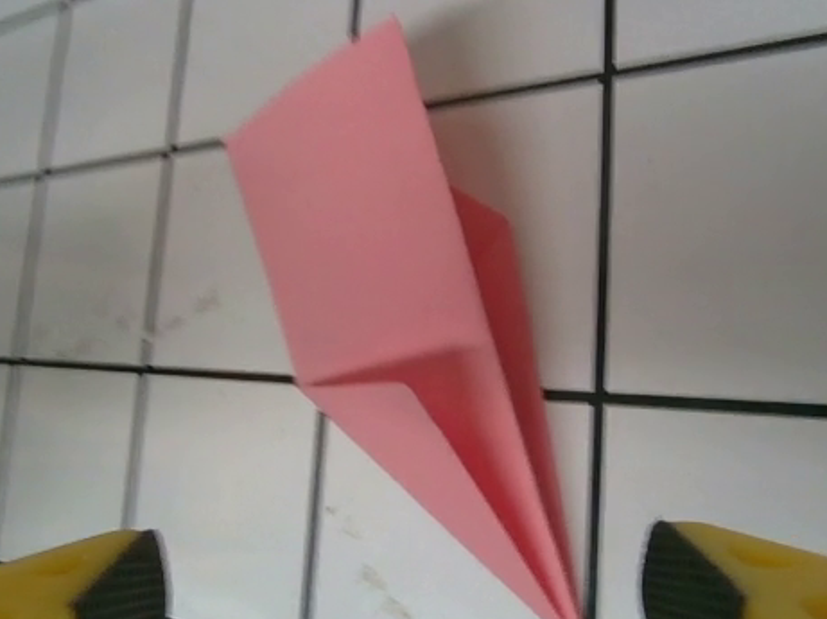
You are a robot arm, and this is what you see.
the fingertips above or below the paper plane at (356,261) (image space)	below
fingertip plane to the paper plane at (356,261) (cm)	14.5
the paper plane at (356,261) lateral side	left
